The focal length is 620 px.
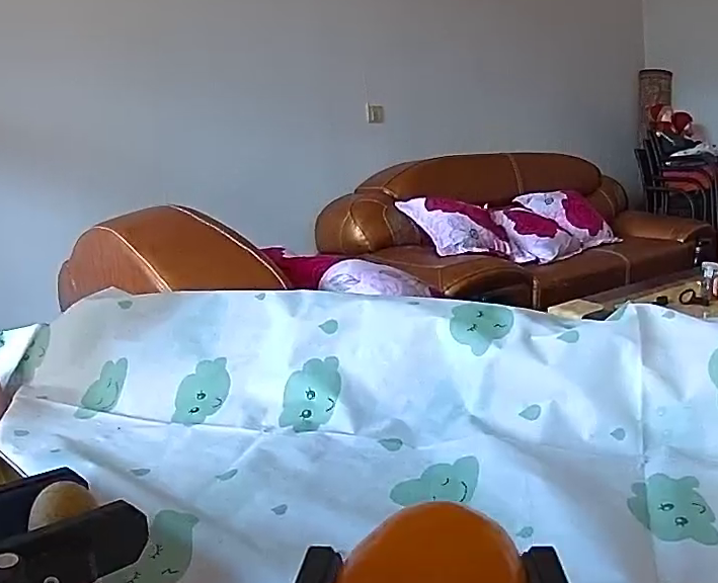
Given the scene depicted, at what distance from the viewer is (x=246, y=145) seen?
2704 millimetres

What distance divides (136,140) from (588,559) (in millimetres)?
2544

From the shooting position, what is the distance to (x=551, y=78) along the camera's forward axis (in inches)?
145.43

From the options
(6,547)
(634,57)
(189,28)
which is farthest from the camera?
(634,57)

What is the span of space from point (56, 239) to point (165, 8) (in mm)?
1064

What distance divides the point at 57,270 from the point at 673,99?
4.17m

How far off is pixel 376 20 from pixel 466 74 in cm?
63.7

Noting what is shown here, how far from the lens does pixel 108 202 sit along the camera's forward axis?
2.40 m

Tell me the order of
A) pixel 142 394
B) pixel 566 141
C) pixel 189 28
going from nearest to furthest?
pixel 142 394 < pixel 189 28 < pixel 566 141

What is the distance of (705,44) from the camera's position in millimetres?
3790

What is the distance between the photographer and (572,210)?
3.05m

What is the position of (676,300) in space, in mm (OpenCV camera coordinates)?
(975, -2, 1749)

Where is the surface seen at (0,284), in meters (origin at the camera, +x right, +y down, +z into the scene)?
(-1.423, -0.086, 2.183)

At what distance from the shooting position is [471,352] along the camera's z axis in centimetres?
39.0

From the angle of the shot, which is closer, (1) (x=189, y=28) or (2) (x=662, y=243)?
(1) (x=189, y=28)

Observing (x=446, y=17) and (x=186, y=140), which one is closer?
(x=186, y=140)

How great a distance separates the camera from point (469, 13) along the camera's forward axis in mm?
3282

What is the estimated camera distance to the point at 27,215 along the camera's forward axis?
2216 mm

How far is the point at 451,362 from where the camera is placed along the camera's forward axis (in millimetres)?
395

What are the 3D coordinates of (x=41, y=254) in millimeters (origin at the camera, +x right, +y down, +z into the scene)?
(-1270, -194, 2263)

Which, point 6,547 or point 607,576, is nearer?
point 6,547

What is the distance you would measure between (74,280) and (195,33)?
1.29m

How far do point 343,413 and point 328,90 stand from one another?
271.4 cm
